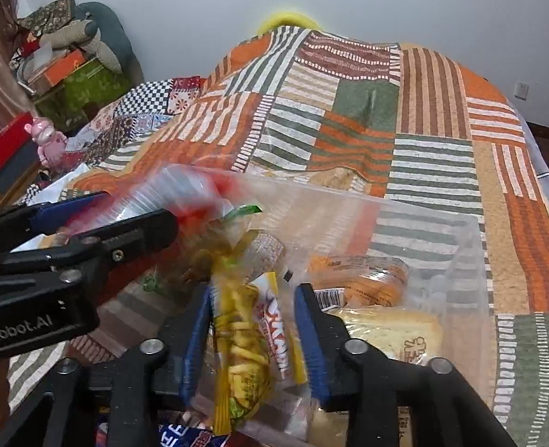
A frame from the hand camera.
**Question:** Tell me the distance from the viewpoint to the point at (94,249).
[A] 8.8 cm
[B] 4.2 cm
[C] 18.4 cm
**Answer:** A

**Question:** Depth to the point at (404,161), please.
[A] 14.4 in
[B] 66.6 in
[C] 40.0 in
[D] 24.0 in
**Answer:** A

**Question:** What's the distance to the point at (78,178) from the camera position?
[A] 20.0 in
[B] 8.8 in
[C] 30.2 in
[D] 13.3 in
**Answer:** D

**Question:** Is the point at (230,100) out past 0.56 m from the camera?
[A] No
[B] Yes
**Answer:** A

